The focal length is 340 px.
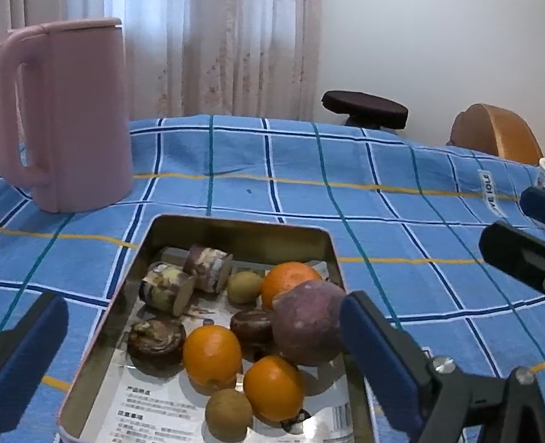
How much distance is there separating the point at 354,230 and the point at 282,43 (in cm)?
194.1

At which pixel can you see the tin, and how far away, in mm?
[322,242], 281 mm

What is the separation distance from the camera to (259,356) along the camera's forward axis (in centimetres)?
21.2

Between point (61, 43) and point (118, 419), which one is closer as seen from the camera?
point (118, 419)

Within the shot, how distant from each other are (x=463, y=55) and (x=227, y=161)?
8.201ft

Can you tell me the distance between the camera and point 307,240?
285 millimetres

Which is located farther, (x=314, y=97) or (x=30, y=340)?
(x=314, y=97)

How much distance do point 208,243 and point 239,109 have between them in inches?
60.92

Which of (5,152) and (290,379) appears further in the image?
(5,152)

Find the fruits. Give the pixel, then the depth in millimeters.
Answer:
(212, 351), 180 millimeters

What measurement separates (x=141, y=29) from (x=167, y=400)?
1228mm

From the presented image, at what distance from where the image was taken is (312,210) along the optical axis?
39.9 cm

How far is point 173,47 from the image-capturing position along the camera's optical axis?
115.9 centimetres

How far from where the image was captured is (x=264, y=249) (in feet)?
0.955

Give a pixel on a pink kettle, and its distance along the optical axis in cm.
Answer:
(69, 116), 28.2 cm

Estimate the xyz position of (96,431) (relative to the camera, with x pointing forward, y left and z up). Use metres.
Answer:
(0.142, 0.090, -0.122)

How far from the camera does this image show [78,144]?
300 mm

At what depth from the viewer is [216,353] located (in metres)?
0.180

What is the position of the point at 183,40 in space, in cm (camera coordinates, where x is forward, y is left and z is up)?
(120.5, 34.0, 75.0)

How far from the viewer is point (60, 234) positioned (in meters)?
0.287
